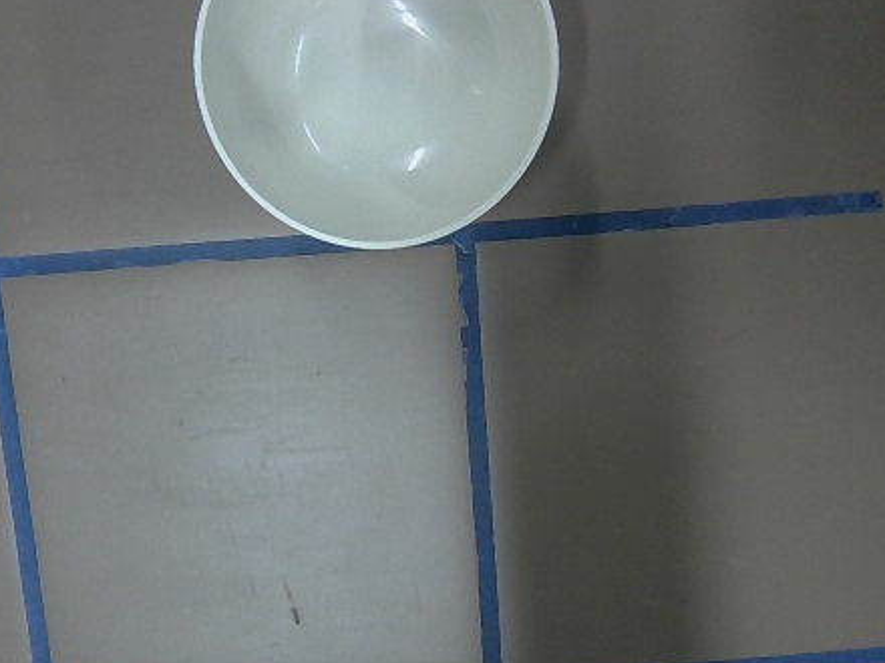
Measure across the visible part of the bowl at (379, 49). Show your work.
True size ~ 15.1 cm
Edge pixels: (194, 64), (558, 64)
Size in pixels = 558 - 194 = 364 px
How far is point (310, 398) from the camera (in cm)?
47.7
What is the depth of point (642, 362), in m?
0.472
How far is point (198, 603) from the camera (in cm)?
49.5
